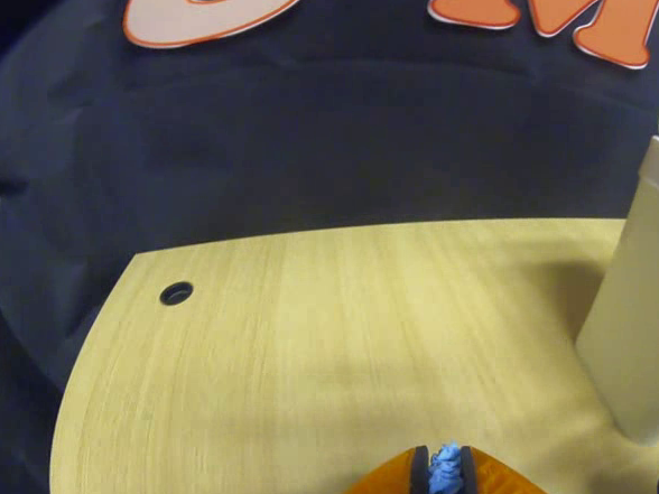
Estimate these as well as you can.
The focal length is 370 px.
Measured in 3D, the distance from the spot at pixel (294, 54) to the spot at pixel (300, 188) is 21.2 cm.
The distance from the camera to the spot at pixel (398, 316) is 40.2 cm.
From the lens, the spot at pixel (576, 391) is about 27.9 cm away.
The distance from the spot at pixel (576, 391) to the spot at pixel (398, 316) is 22.7 cm.
The z-distance from the camera to the spot at pixel (300, 188) is 50.0 cm.
The camera sees the spot at pixel (344, 197) at a depth of 51.3 cm.
